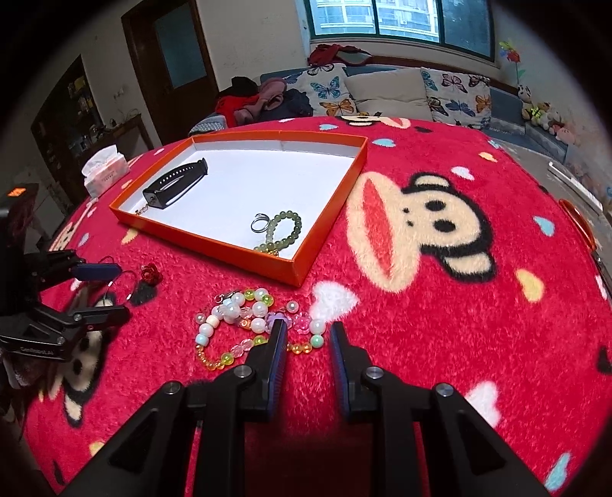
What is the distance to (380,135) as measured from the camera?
30.2cm

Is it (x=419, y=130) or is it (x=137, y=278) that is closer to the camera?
(x=137, y=278)

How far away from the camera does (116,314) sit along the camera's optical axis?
14.3 centimetres

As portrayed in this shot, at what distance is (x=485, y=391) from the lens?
9.0cm

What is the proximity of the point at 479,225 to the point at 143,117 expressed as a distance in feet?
9.513

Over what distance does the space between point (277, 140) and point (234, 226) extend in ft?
0.512

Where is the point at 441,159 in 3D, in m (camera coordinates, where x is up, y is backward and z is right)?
(0.134, -0.244, 0.173)

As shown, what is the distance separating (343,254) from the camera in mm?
175

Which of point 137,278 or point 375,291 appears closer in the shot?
point 375,291

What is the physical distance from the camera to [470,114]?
1.140 meters

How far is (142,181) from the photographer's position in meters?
0.280

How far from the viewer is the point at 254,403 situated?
62 millimetres

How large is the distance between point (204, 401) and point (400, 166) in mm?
276

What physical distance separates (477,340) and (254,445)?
143mm

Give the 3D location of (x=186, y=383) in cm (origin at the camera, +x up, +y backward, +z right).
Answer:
(-7.6, -12.3, -7.7)

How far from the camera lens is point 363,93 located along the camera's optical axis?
4.245 feet

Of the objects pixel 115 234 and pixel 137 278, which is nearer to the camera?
pixel 137 278

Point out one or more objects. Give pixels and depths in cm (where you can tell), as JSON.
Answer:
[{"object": "tissue box", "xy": [105, 170]}, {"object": "green bead bracelet", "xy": [285, 231]}, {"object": "red monkey-print blanket", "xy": [440, 268], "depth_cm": 15.2}, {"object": "black watch band", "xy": [176, 184]}, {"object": "colourful bead bracelet", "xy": [253, 321]}, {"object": "orange tray", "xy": [214, 245], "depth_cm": 16.0}]
